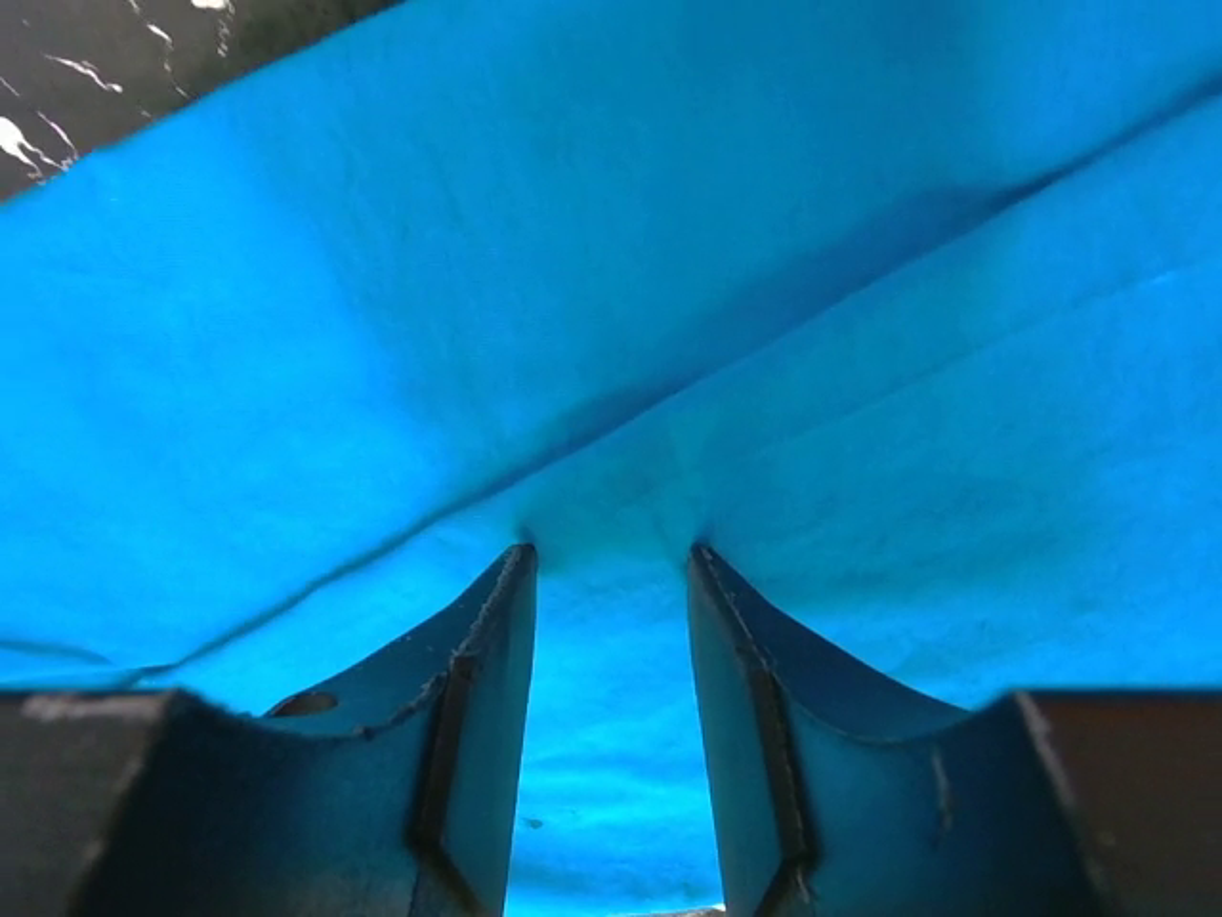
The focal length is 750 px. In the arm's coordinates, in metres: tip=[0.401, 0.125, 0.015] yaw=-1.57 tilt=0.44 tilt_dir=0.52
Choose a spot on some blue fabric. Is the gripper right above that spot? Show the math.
Blue fabric: pixel (833, 291)
Where the gripper would land: (611, 560)
Error right in the picture ≈ 0.037 m
Error up in the picture ≈ 0.056 m
Picture right, in the arm's axes = (cos(yaw), sin(yaw)) = (cos(-1.57), sin(-1.57)) = (0.001, -1.000)
Picture up, in the arm's axes = (-sin(yaw), cos(yaw)) = (1.000, 0.001)
Move = error right * picture right + error up * picture up = 0.037 * (0.001, -1.000) + 0.056 * (1.000, 0.001) = (0.056, -0.037) m
Goal = tip + move = (0.401, 0.125) + (0.056, -0.037) = (0.457, 0.088) m
Length of the move = sqrt(0.056^2 + (-0.037)^2) = 0.067 m
Lined up (within 0.02 m)? 0.067 >= 0.02, so no
